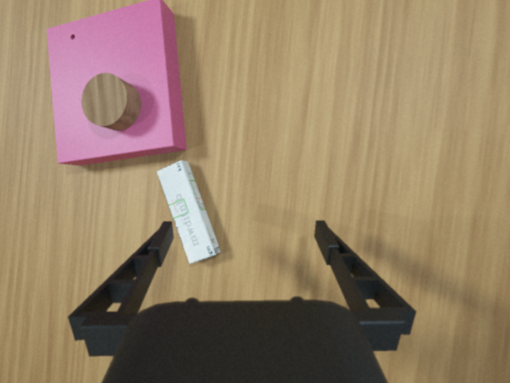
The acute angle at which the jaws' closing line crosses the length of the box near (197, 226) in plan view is 69 degrees.
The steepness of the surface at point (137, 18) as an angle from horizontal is 0 degrees.
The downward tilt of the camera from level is 78 degrees.
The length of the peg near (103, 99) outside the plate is 1.6 cm.
